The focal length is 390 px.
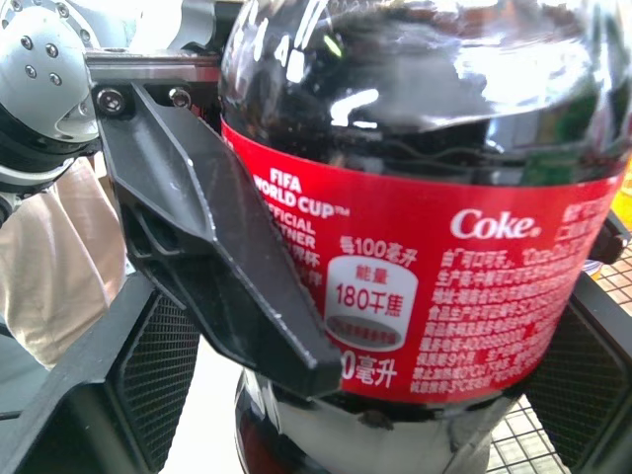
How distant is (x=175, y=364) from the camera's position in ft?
0.236

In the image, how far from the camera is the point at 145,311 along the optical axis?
64mm

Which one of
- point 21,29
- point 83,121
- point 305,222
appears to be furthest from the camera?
point 83,121

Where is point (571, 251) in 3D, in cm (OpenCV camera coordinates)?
(3.5, 0.2, 5.3)

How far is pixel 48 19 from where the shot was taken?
0.474 feet

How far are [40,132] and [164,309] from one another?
15.3cm

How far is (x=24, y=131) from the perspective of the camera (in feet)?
0.560

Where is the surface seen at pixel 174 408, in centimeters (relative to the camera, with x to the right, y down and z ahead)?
(-2.5, 3.1, 7.1)

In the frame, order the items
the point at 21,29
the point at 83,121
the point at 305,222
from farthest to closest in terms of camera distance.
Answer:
the point at 83,121, the point at 21,29, the point at 305,222

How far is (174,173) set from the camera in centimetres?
5.9

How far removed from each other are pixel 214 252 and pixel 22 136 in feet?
0.567

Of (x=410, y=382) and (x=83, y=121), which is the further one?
(x=83, y=121)

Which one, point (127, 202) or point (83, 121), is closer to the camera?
point (127, 202)

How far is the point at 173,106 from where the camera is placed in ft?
0.232

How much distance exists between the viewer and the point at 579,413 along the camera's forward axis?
6.4cm

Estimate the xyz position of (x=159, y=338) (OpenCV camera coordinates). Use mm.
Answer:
(-26, 18, 67)

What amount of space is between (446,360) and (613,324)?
29mm

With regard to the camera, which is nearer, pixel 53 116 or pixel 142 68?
pixel 142 68

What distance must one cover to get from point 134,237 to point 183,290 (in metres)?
0.014

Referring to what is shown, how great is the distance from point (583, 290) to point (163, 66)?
8.4 cm

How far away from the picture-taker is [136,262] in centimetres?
6.9

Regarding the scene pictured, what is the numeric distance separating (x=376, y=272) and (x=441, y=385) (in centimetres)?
2.2

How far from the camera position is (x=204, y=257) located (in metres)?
0.057
